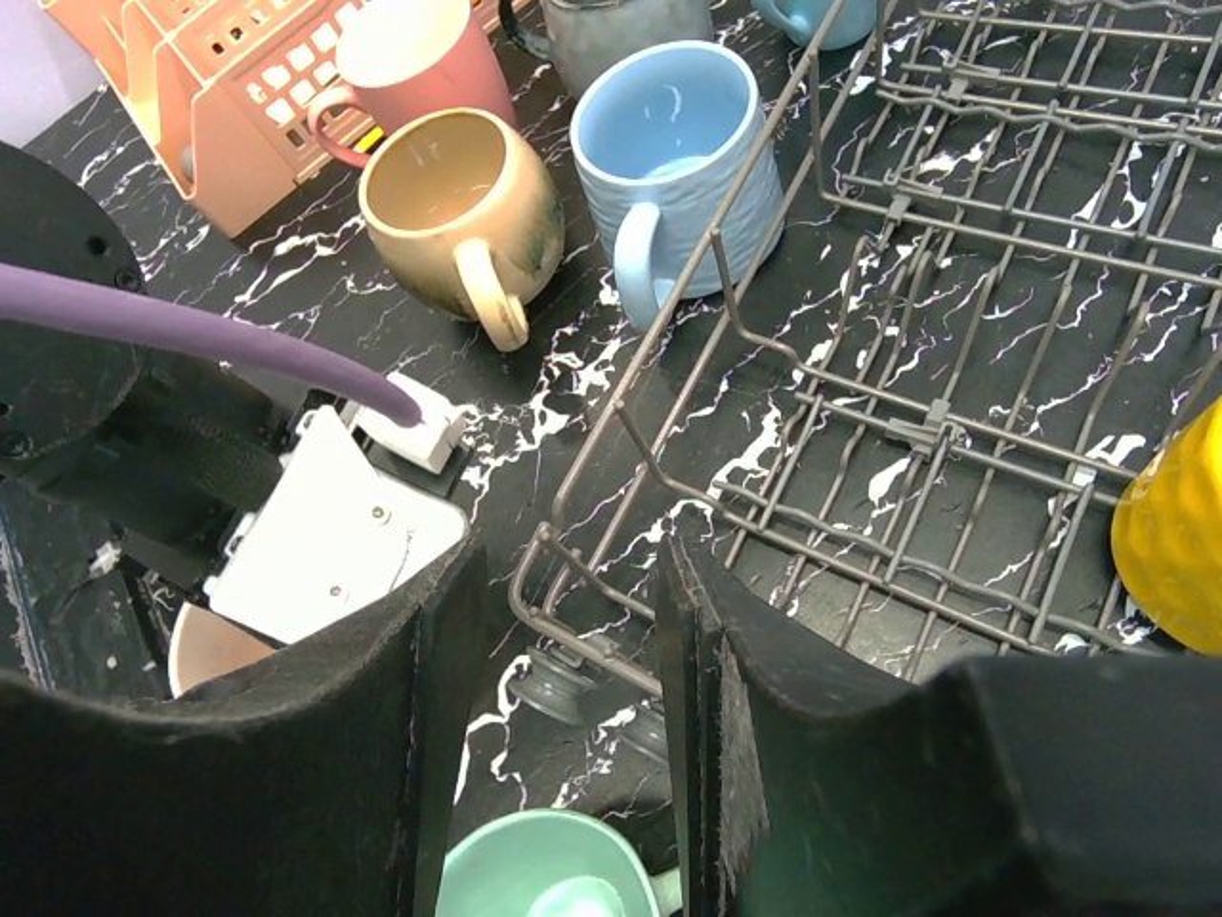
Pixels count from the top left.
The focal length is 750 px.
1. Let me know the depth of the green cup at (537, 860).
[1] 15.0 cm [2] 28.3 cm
2
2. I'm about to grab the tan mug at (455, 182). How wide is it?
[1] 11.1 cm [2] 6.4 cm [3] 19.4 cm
1
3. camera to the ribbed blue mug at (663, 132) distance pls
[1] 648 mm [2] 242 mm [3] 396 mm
3
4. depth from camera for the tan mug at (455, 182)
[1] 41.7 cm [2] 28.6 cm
1
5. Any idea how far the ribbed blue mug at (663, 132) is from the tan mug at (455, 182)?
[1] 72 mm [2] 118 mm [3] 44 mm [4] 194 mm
2
